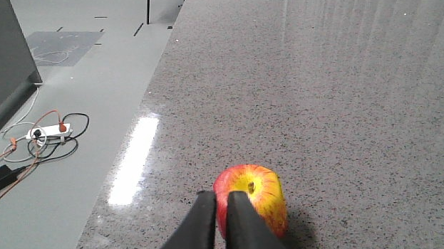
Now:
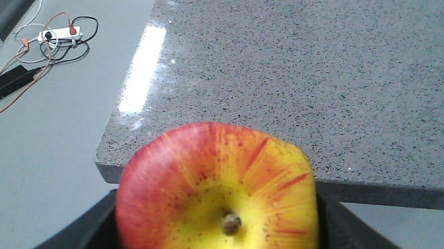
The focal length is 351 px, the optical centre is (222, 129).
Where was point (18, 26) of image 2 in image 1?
[8, 125]
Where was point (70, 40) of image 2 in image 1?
[59, 137]
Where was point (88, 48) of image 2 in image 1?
[76, 144]
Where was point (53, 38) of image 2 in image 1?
[41, 135]
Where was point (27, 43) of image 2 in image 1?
[15, 142]
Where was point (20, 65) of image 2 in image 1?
[4, 164]
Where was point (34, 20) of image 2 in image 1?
[24, 118]
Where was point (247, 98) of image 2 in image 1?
hidden
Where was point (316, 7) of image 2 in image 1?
[303, 115]
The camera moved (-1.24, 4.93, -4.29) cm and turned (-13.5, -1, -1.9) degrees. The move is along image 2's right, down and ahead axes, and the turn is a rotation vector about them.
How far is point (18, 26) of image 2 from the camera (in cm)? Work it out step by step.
In image 1: (8, 125)
Lens distortion: small
Corrected for the turn = (8, 125) rotated by (13.5, 1, 1.9) degrees = (11, 34)
Parallax in y = 34 - 26 = 8 px, too small to triangulate
Estimated depth: about 197.1 cm
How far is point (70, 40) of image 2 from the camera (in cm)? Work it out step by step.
In image 1: (59, 137)
Lens distortion: small
Corrected for the turn = (59, 137) rotated by (13.5, 1, 1.9) degrees = (64, 48)
Parallax in y = 48 - 40 = 8 px, too small to triangulate
Estimated depth: about 187.0 cm
